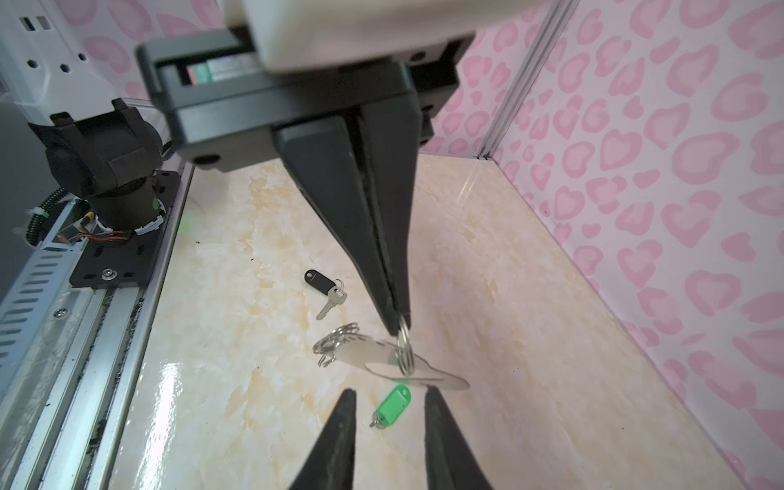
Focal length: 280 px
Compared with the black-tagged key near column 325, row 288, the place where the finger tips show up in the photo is lower.
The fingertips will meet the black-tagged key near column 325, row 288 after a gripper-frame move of 8.6 cm left, 13.5 cm down and 25.7 cm forward.
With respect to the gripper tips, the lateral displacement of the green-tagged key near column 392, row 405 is 0.6 cm right.
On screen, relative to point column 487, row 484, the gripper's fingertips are higher.
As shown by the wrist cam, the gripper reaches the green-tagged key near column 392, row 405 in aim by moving down.
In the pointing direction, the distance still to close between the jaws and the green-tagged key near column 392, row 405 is 14.2 cm.
